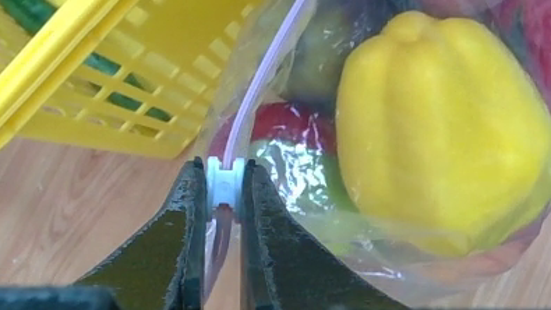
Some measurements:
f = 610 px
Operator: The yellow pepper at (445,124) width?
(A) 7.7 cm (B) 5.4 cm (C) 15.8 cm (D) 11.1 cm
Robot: A
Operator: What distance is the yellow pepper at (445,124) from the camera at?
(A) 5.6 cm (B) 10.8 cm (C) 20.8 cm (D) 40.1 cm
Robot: C
